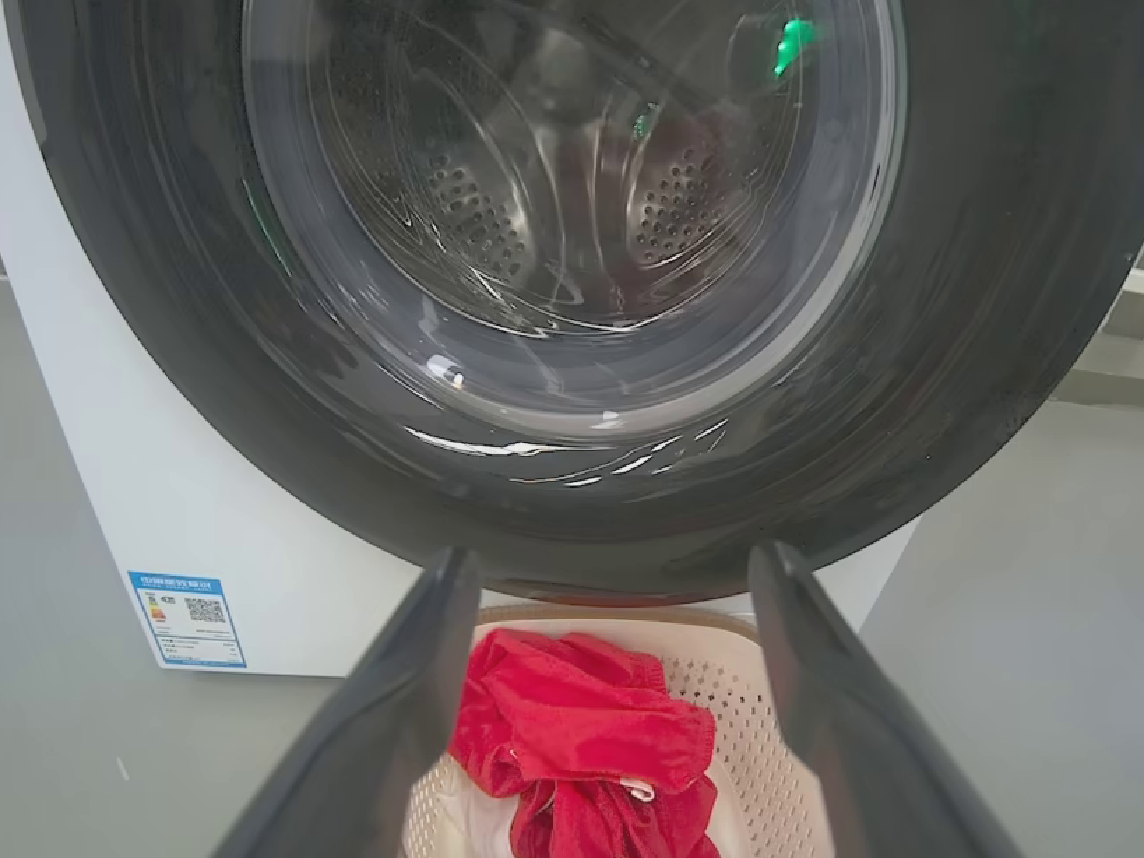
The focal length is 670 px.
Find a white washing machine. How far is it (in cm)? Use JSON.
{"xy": [393, 242], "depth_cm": 38.6}
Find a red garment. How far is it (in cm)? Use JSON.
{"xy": [573, 721], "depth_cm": 41.9}
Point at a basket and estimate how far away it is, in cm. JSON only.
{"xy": [703, 644], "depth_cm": 53.3}
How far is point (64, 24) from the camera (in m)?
0.27
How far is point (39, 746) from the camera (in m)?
0.51
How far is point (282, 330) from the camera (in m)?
0.36
